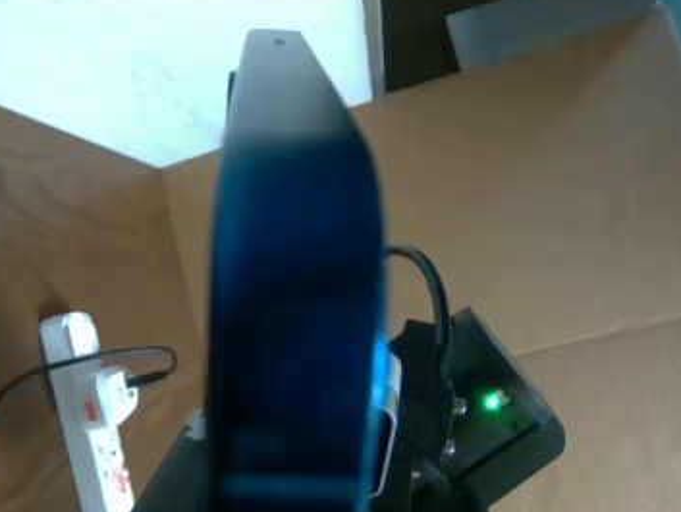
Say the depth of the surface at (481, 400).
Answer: I'd say 10.7 inches.
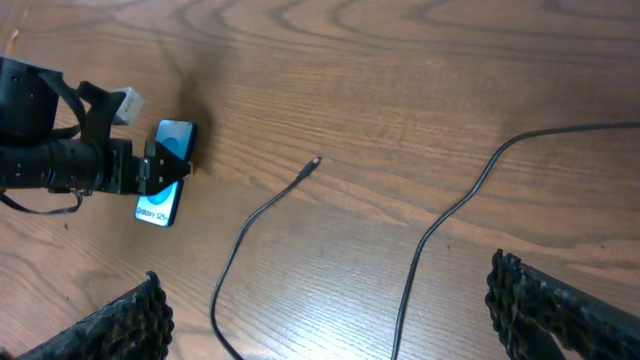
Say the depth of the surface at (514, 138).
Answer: I'd say 12.3 inches.
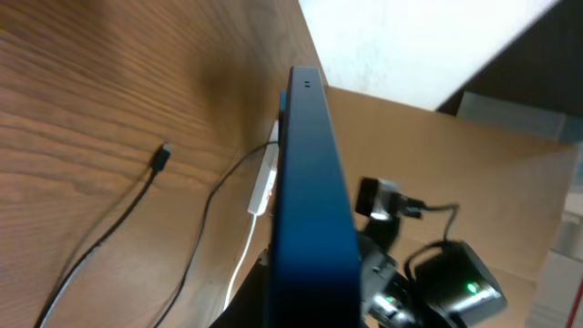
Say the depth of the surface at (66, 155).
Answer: I'd say 8.2 inches.
